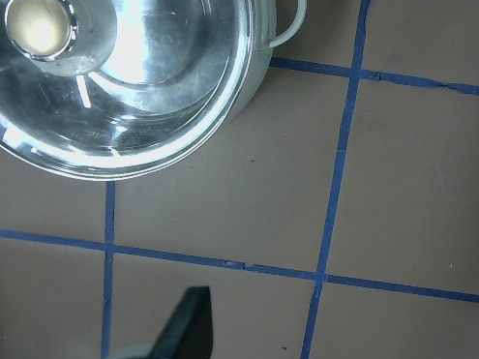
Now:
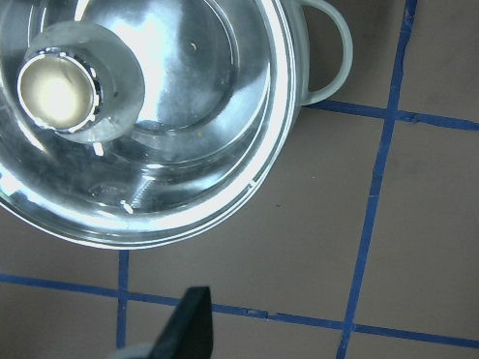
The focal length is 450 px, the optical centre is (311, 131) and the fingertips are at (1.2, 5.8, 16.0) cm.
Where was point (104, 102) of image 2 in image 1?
[80, 36]
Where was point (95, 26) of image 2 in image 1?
out of view
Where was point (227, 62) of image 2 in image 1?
[200, 19]
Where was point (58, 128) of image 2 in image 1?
[39, 56]
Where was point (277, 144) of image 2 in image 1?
[239, 84]
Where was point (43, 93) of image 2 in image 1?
[26, 25]
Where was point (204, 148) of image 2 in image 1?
[178, 102]
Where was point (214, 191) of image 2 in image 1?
[183, 130]
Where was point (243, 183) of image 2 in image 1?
[209, 120]
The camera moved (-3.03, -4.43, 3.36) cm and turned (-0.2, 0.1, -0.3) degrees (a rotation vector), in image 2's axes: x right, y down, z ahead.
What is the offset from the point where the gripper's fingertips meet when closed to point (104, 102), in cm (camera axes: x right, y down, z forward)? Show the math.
In image 1: (80, 36)
Lens distortion: small
Without the rotation = (80, 36) rotated by (0.2, -0.1, 0.3) degrees = (79, 33)
Shift in y = 33 - 102 = -69 px
Pixels from centre = 33 - 131 = -98 px
Depth = (focal length * move down - pixels from centre * move ahead) / shift = (450 * (-4.43) - (-98) * 3.36) / (-69) = (-1993.5 - (-329.28)) / (-69) = -1664.22 / (-69) = 24.1 cm
Right of the camera = (x - centre x) * depth / focal length = (104 - 311) * 24.1 / 450 = -11.1 cm
Down from the camera = (y - centre y) * depth / focal length = (102 - 131) * 24.1 / 450 = -1.6 cm
Offset = (right, down, depth) - fingertips = (-11.1, -1.6, 24.1) - (1.2, 5.8, 16.0) = (-12.3, -7.4, 8.1) cm
Between the fingers? no
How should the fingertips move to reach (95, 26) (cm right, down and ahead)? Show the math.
In image 1: out of view, so can't triangulate
Estimated depth ~ 24.9 cm
Right of the camera = (x - centre x) * depth / focal length = (95 - 311) * 24.9 / 450 = -12.0 cm
Down from the camera = (y - centre y) * depth / focal length = (26 - 131) * 24.9 / 450 = -5.8 cm
Offset = (right, down, depth) - fingertips = (-12.0, -5.8, 24.9) - (1.2, 5.8, 16.0) = (-13.2, -11.6, 8.9) cm
Between the fingers? no
